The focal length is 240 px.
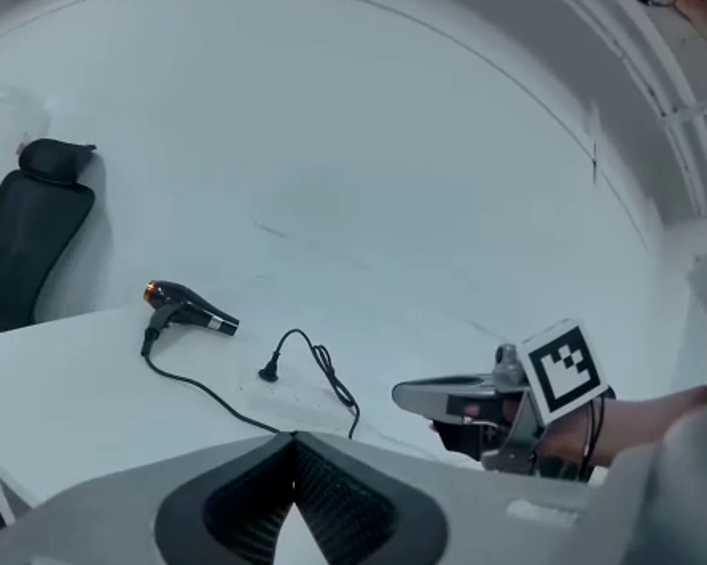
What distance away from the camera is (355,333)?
2.334 ft

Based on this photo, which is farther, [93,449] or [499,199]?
[499,199]

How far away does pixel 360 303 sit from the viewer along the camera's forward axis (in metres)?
0.714

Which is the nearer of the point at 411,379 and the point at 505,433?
the point at 505,433

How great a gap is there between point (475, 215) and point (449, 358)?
48.6 cm

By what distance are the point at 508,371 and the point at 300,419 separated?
0.968ft

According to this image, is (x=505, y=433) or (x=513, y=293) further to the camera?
(x=513, y=293)

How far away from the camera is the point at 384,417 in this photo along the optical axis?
499mm

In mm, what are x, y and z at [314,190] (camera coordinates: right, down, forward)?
(-106, -271, 682)

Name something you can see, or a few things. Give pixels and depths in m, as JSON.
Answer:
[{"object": "dryer", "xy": [190, 314], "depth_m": 0.470}]

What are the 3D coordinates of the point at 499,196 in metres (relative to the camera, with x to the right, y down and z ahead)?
(0.529, -0.314, 0.831)

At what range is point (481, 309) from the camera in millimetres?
816

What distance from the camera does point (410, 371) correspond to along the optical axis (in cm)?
75.6

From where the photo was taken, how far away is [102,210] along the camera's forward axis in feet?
1.702

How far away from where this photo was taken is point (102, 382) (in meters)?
0.176

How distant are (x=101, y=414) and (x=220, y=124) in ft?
2.658

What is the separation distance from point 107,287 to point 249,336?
1.700 feet

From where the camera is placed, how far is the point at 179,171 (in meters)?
0.588
